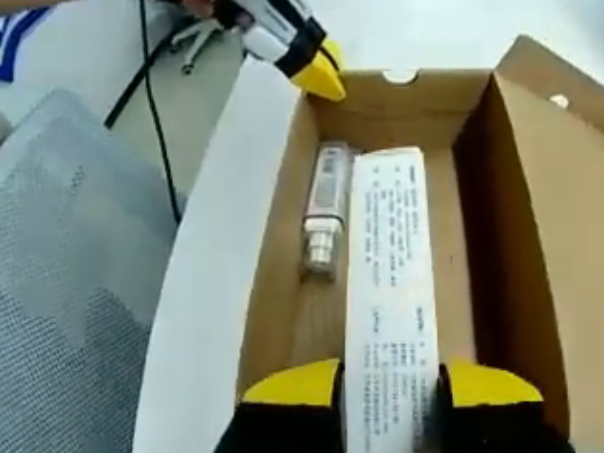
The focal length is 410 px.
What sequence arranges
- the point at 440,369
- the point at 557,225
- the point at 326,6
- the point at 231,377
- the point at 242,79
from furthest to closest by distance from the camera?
the point at 326,6
the point at 242,79
the point at 231,377
the point at 557,225
the point at 440,369

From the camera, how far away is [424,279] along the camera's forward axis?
126mm

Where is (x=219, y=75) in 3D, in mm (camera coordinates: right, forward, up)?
(-447, 1942, 748)

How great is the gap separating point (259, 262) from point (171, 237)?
7.09 inches

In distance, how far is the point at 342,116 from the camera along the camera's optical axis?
0.34 metres

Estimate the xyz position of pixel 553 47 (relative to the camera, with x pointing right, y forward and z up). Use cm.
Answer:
(32.7, 42.3, 24.0)

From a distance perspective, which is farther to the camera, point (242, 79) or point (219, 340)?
point (242, 79)

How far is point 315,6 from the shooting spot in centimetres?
58.3

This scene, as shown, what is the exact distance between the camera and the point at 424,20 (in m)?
0.50

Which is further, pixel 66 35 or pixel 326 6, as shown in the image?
pixel 66 35

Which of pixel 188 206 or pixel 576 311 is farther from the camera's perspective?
pixel 188 206

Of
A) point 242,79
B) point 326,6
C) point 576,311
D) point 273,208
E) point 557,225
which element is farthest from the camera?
point 326,6

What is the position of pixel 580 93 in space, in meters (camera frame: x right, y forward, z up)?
(0.240, 0.278, 0.116)

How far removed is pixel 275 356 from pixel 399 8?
1.733ft

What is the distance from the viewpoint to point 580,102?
0.28 metres

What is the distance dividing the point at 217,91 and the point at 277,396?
6.378ft

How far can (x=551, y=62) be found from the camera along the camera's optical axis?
0.26 m

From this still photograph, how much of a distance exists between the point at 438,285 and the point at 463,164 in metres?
0.12

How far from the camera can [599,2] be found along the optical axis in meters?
0.48

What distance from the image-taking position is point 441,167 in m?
0.34

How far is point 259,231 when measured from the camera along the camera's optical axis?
13.64 inches

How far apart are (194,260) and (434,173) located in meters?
0.22

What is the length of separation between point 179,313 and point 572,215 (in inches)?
11.80
